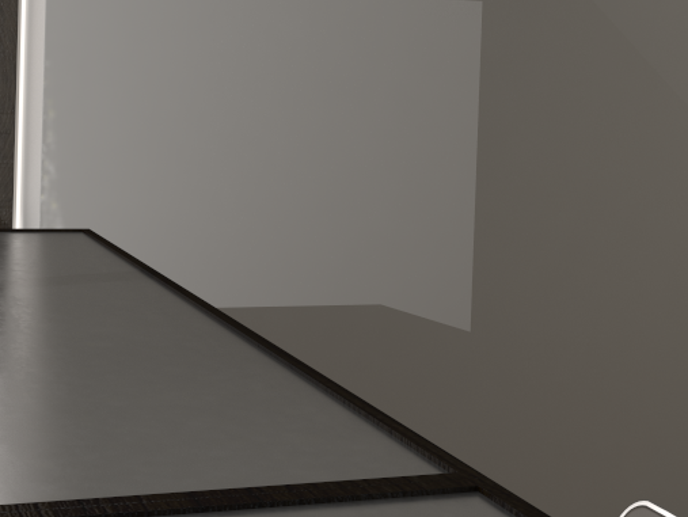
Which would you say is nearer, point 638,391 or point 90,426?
point 90,426

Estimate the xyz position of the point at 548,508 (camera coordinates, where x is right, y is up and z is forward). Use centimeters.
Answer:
(54, -66, 331)

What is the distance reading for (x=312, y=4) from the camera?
2.85 metres

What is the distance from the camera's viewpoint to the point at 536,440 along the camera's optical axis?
10.7 ft

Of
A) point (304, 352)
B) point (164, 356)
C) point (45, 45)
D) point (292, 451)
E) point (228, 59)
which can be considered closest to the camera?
point (292, 451)

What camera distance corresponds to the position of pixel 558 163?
3.17 meters

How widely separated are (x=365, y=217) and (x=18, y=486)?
222 cm

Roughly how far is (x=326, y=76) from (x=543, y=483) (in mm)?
1246

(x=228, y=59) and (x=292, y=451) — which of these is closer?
(x=292, y=451)

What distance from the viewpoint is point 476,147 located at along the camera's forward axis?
3.08m

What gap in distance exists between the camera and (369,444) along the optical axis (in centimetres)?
94

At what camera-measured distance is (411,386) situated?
3098 mm

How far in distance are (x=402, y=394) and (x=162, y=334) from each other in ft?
6.01

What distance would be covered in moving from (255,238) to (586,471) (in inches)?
45.5

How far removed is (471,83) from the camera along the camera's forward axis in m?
3.05

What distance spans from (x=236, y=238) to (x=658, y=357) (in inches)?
49.8

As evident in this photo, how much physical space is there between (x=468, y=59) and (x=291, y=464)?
2277 mm

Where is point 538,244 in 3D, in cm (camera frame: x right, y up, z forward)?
(50, 4, 319)

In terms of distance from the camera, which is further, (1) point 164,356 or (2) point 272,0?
(2) point 272,0

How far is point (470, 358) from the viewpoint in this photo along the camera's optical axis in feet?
10.3

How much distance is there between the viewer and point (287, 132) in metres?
2.87

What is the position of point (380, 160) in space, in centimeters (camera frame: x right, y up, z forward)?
(9, 24, 298)

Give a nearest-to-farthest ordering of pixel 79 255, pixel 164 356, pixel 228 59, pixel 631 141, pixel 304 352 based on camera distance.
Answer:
pixel 164 356 → pixel 79 255 → pixel 228 59 → pixel 304 352 → pixel 631 141
